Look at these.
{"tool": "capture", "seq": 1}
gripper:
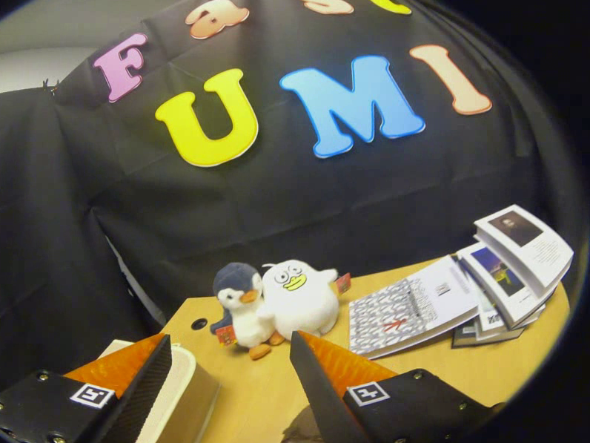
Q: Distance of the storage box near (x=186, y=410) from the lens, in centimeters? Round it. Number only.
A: 24
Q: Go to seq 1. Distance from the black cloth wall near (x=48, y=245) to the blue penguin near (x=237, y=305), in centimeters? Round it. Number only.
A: 82
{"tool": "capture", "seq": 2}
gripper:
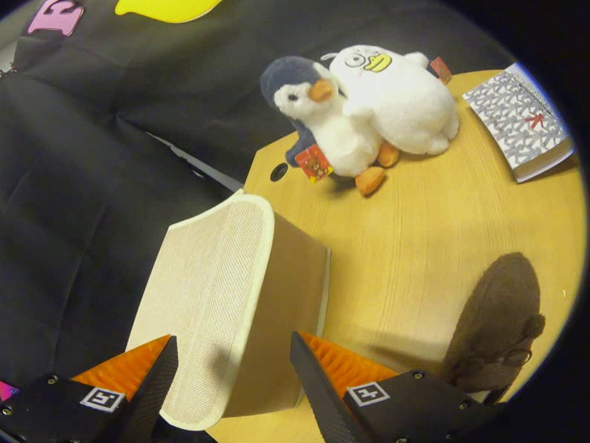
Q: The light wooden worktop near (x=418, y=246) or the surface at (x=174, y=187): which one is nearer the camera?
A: light wooden worktop near (x=418, y=246)
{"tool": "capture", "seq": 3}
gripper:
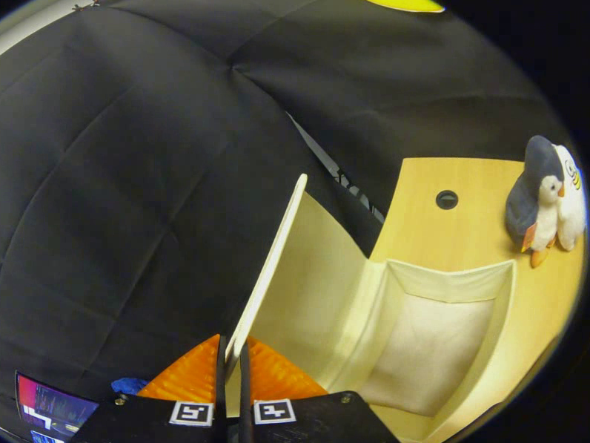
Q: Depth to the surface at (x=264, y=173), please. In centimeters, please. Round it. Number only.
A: 72
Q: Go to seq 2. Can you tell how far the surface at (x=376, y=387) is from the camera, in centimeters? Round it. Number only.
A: 7
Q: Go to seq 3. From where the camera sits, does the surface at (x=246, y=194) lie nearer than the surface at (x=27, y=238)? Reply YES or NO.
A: NO
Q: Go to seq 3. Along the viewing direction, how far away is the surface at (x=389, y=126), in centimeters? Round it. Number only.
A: 63
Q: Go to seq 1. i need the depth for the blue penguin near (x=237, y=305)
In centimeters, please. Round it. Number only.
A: 42
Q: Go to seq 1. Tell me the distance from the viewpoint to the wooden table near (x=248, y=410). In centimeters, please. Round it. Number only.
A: 30
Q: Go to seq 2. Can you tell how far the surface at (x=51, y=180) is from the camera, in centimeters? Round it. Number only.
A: 51
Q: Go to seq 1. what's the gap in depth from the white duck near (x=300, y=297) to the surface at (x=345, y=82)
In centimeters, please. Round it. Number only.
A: 13
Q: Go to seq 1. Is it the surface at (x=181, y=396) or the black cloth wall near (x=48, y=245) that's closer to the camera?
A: surface at (x=181, y=396)
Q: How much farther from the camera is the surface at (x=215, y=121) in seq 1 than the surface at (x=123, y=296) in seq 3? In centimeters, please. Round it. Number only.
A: 15
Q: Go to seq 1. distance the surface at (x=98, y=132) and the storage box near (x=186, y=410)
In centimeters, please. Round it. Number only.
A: 109
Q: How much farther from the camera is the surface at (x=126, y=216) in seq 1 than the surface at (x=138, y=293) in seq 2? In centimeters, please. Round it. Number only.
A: 11
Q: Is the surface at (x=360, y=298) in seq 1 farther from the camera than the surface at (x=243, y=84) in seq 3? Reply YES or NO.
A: NO
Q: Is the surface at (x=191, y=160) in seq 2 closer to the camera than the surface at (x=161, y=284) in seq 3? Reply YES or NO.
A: NO
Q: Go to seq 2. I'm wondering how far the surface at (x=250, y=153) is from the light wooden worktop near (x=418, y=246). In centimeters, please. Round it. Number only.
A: 71
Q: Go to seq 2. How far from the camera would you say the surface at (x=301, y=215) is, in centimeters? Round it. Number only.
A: 44
